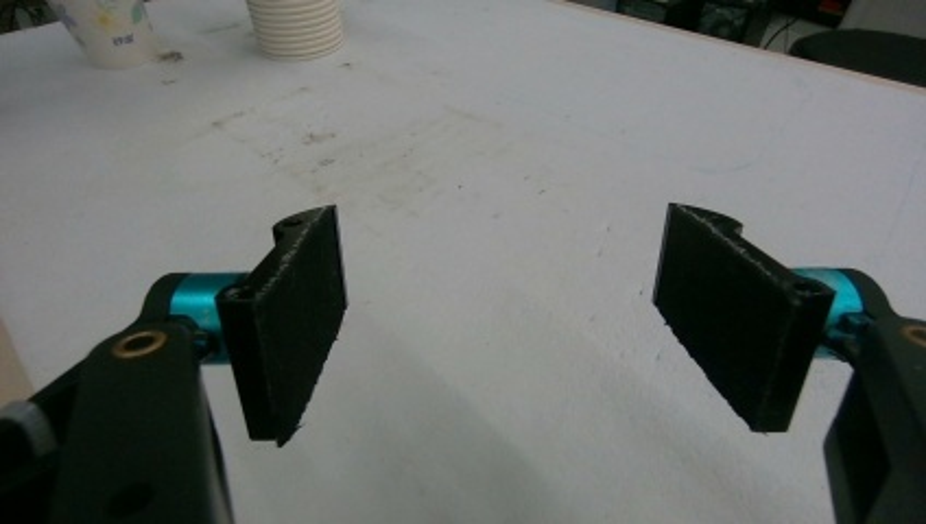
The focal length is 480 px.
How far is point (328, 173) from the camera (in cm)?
27.2
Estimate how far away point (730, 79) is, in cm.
35.4
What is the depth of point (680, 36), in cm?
41.8
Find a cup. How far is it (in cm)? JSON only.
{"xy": [298, 25], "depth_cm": 37.5}
